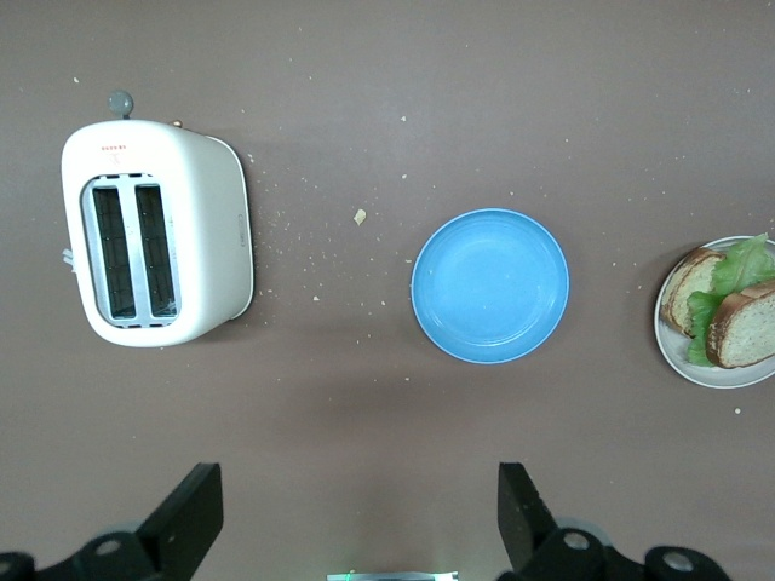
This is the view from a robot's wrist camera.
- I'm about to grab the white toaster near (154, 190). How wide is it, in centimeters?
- 18.8 cm
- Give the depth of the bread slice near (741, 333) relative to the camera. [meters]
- 0.535 m
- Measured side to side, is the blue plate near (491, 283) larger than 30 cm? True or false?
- false
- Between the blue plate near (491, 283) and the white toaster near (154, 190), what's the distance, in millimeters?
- 401 mm
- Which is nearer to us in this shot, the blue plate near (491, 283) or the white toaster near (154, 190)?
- the white toaster
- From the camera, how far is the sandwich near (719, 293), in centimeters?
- 56.3 cm
